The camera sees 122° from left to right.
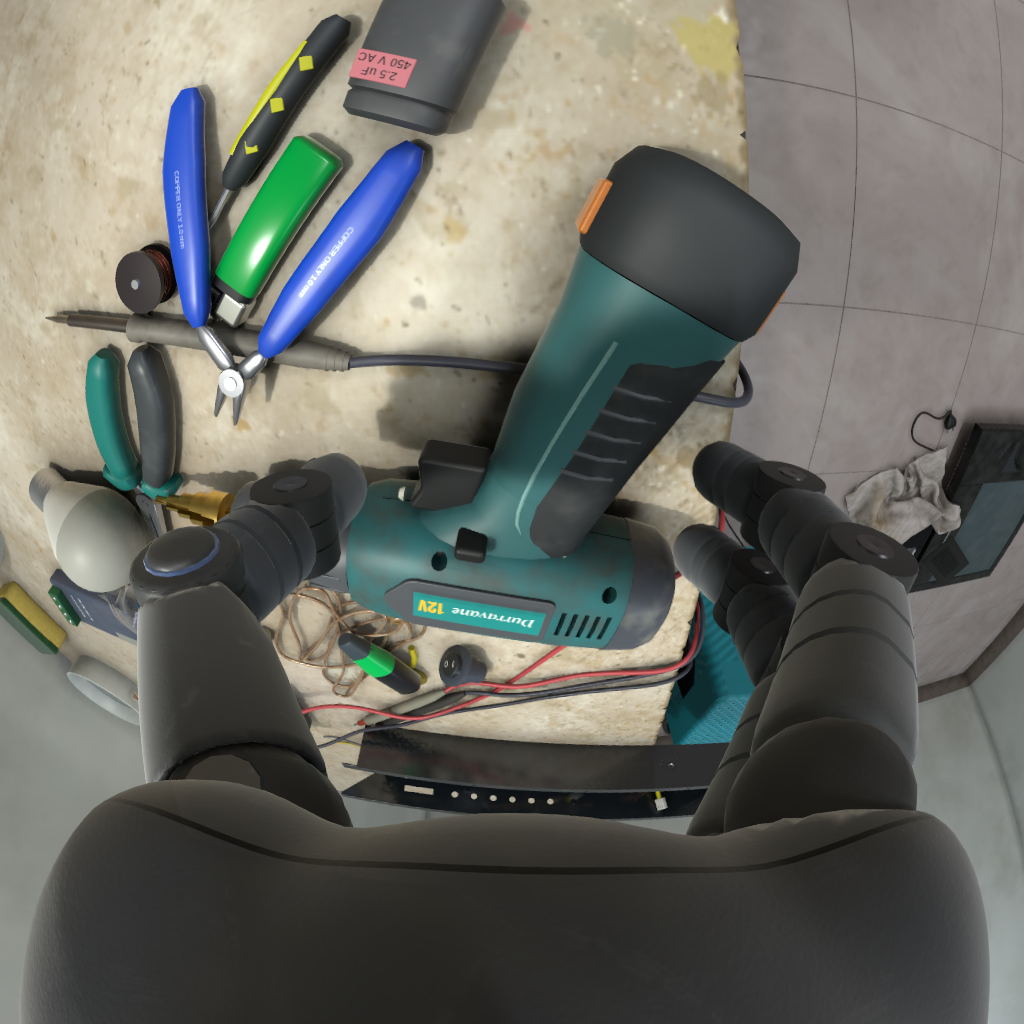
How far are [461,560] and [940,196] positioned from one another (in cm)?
106.1

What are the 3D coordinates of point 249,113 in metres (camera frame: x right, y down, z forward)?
(-0.087, -0.132, 0.103)

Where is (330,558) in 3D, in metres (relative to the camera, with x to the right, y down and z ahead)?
(-0.051, 0.013, 0.129)

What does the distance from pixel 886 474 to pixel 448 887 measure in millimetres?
1286

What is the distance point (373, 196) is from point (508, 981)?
0.534 ft

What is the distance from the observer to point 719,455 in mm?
136

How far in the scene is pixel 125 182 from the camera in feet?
0.363

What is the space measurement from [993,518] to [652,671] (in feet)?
4.778

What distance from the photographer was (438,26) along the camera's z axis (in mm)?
76

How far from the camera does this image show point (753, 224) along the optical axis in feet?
0.283

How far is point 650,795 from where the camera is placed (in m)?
0.492

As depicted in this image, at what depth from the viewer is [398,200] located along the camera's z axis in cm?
12.1

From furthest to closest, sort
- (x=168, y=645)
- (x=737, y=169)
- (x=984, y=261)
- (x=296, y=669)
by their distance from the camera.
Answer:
1. (x=984, y=261)
2. (x=296, y=669)
3. (x=737, y=169)
4. (x=168, y=645)

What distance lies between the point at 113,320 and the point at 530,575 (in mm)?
208

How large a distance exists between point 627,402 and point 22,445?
1.194ft

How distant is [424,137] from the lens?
114 mm

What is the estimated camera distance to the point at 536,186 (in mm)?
125

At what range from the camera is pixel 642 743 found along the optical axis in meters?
0.404

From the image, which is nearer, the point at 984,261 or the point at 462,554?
the point at 462,554

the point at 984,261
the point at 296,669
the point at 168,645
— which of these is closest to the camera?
the point at 168,645

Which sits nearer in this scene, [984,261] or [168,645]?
[168,645]

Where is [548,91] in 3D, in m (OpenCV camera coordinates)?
(0.011, -0.125, 0.103)

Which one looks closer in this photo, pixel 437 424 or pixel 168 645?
pixel 168 645
